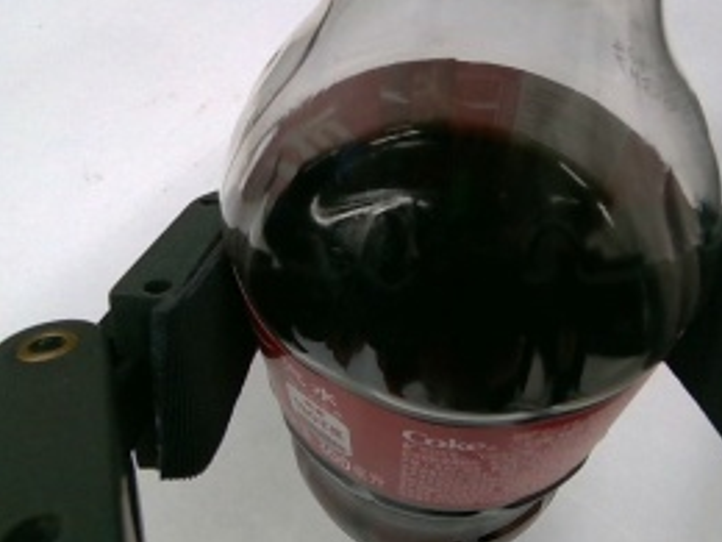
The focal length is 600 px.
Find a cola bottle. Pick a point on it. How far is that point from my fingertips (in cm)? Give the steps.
Where the fingertips would meet: pixel (463, 254), depth ≈ 11.2 cm
Cola bottle: pixel (470, 190), depth ≈ 6.6 cm
Forward = object depth - fingertip depth = 6.6 - 11.2 = -4.6 cm
Right of the fingertips ≈ -0.4 cm
Down from the fingertips ≈ -1.0 cm
Straight-line distance = √(forward² + right² + down²) = √((-4.6)² + (-0.4)² + (-1.0)²) = 4.7 cm
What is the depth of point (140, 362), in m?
0.075
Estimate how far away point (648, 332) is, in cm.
7.4
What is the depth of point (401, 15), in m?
0.063
